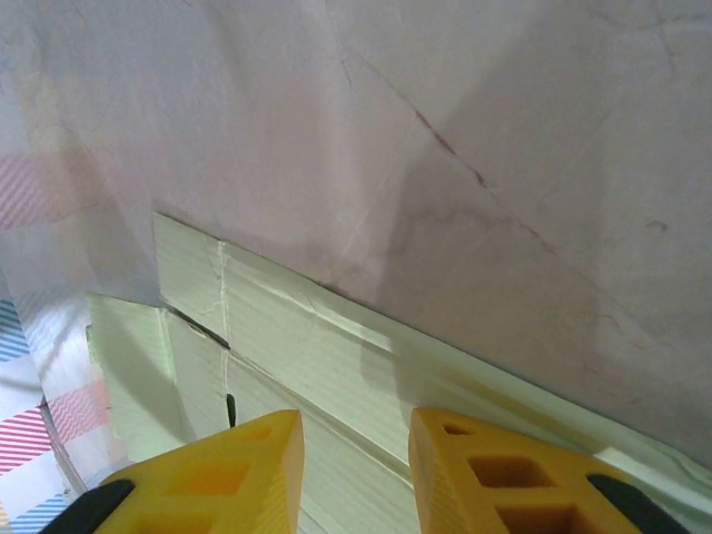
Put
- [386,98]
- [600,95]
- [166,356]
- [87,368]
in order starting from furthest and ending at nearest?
[87,368]
[166,356]
[386,98]
[600,95]

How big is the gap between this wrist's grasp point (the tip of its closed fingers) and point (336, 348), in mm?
22

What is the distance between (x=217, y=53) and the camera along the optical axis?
106 mm

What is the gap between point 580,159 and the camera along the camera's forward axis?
5.9 centimetres

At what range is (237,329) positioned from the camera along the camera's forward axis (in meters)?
0.140

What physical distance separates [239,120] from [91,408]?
1.114 ft

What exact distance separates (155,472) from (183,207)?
0.309 feet

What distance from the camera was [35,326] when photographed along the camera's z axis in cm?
42.7

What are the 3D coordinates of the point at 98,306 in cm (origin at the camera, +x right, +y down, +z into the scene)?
(-10.8, 1.6, 18.6)

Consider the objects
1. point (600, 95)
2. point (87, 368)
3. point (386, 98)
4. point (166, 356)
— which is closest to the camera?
point (600, 95)

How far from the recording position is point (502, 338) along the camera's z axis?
0.246 feet

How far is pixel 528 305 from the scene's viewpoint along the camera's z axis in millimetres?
70

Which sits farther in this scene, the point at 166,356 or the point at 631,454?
the point at 166,356

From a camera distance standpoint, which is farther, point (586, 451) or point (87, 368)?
point (87, 368)

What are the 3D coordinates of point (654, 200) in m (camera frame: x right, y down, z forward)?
(0.038, -0.009, 0.054)

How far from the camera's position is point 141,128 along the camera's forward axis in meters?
0.146

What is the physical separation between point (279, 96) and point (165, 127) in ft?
0.189

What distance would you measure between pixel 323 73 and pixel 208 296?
0.089 m

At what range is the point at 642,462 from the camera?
65mm

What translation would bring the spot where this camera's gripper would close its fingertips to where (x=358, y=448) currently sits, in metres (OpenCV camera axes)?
(0.001, 0.012, 0.020)

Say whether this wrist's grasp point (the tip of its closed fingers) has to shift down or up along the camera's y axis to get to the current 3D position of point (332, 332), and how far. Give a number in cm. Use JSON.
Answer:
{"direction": "up", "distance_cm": 2.0}

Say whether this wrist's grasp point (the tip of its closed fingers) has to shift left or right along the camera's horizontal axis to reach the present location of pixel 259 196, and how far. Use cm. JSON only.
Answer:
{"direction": "left", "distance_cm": 2.5}

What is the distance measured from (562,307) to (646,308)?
11mm

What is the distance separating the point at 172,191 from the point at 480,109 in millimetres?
110

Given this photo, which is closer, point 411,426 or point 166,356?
point 411,426

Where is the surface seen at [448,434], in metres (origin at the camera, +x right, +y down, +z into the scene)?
(0.017, 0.029, 0.077)

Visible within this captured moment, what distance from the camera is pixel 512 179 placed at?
66 millimetres
